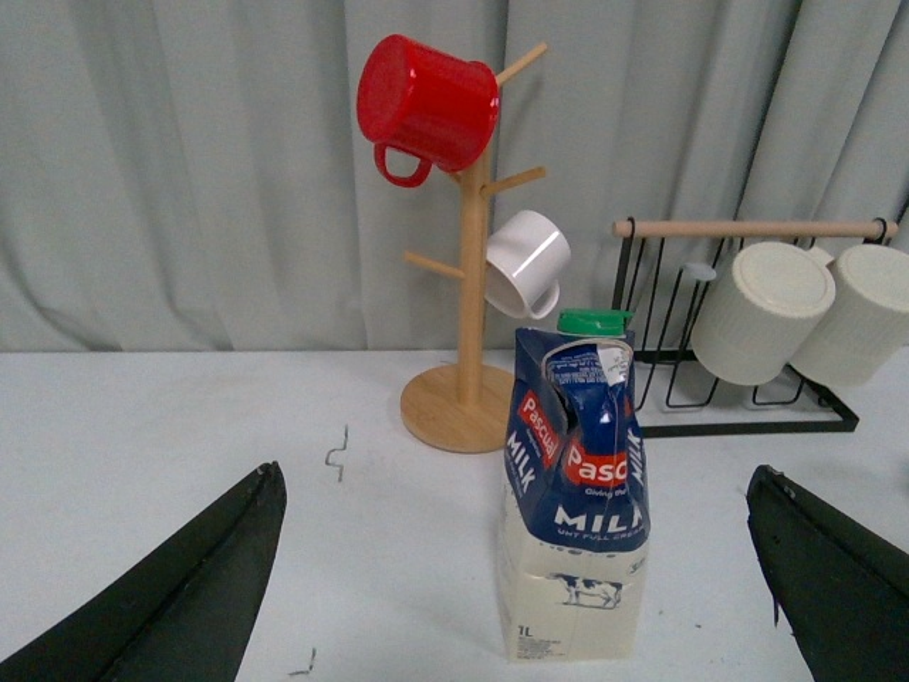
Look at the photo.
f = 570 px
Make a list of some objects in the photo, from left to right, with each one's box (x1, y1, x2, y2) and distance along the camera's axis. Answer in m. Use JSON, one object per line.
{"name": "gray curtain", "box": [0, 0, 909, 351], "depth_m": 0.487}
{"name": "red mug", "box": [356, 34, 500, 188], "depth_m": 0.340}
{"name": "wooden mug tree", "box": [401, 43, 547, 453], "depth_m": 0.513}
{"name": "white mug", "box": [486, 210, 571, 320], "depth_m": 0.457}
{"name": "milk carton", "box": [497, 330, 649, 661], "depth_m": 0.248}
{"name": "black dish rack", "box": [612, 217, 898, 438], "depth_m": 0.553}
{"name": "white mug", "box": [692, 242, 835, 385], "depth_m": 0.421}
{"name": "white mug", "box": [791, 244, 909, 386], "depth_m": 0.421}

